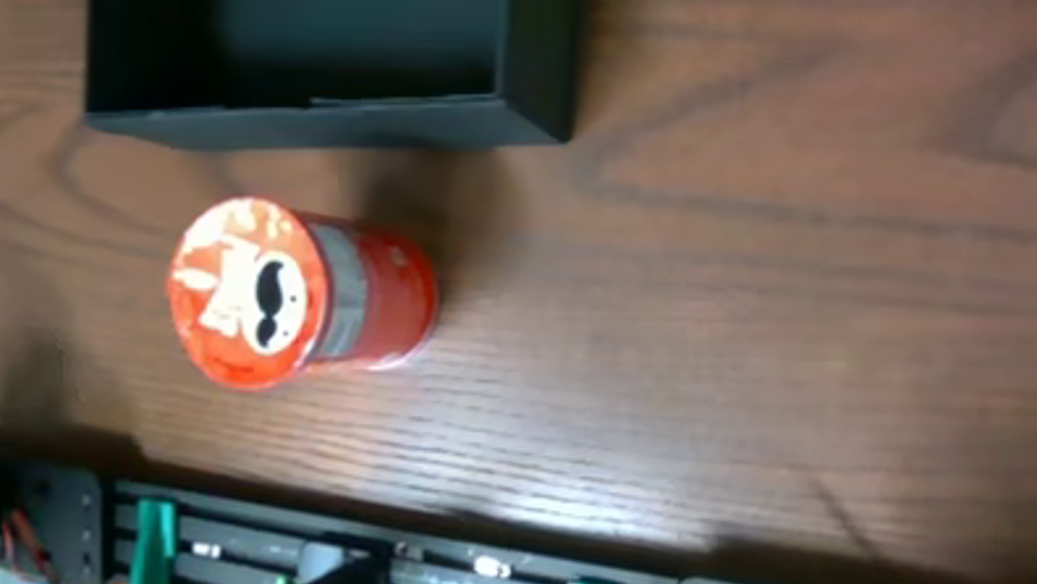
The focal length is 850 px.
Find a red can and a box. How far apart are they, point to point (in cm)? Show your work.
Red can: pixel (302, 294), depth ~ 30.8 cm
Box: pixel (273, 45), depth ~ 41.2 cm
Gap in the image plane ~ 13.8 cm
Depth gap = 41.2 - 30.8 = 10.4 cm
Straight-line distance = sqrt(gap in the image plane**2 + depth gap**2) = sqrt(13.8**2 + 10.4**2) = 17.3 cm
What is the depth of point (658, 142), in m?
0.342
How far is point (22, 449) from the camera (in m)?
0.519
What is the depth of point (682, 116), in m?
0.337
